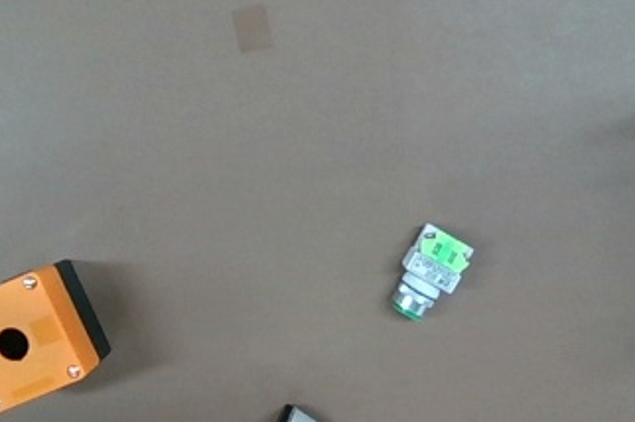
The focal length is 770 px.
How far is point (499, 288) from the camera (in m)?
0.554
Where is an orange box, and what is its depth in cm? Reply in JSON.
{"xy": [26, 338], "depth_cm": 50.0}
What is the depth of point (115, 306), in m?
0.554
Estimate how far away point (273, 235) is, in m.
0.546
